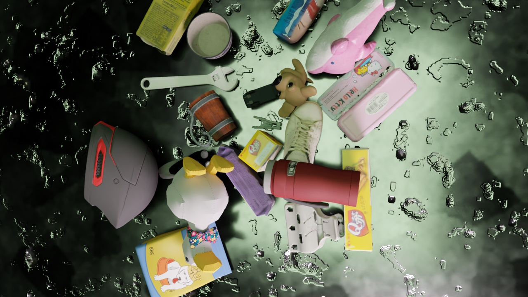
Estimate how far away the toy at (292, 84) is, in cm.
91.2
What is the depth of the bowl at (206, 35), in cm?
97.3
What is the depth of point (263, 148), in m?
0.901
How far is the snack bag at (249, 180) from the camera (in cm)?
94.6
